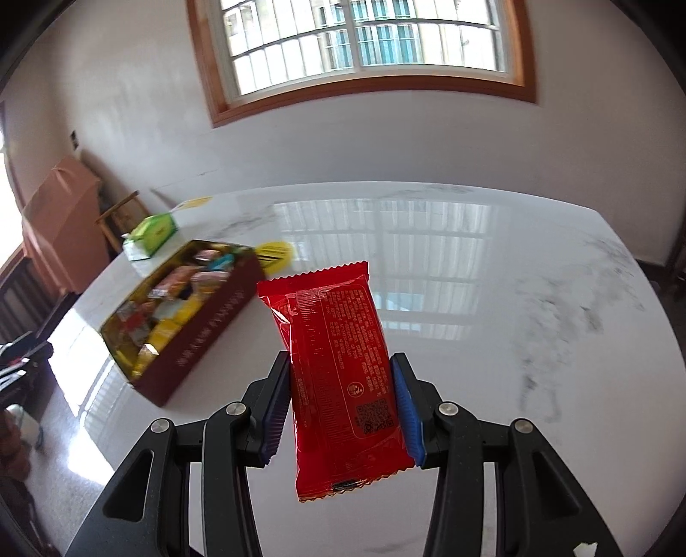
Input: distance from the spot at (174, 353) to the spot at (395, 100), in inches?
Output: 43.8 in
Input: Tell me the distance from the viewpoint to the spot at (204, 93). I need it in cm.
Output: 93.7 cm
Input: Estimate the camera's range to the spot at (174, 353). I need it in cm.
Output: 23.5 cm
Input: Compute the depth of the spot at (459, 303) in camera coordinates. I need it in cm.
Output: 27.8 cm
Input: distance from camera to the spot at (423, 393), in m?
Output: 0.084 m
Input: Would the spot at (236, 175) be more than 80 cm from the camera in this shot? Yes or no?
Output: yes
